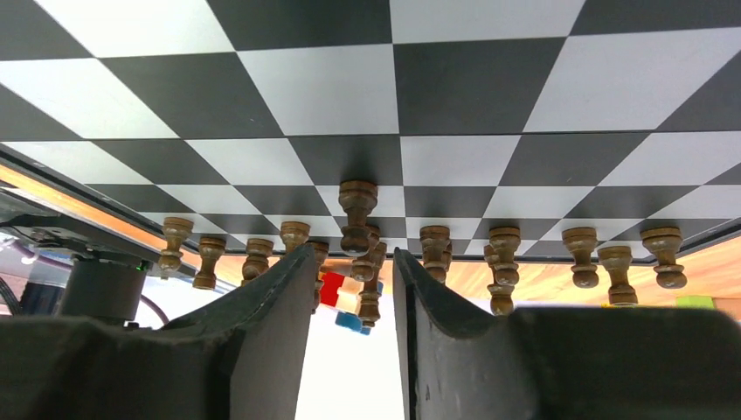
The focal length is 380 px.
> Given the gripper's current pointing direction, how far ahead of the fingertips is the small dark brown pawn near (662, 240)?
a) 1.9 centimetres b) 4.0 centimetres
a)
> to reach the small dark brown pawn near (662, 240) do the jaws go right?
a) Yes b) No
a)
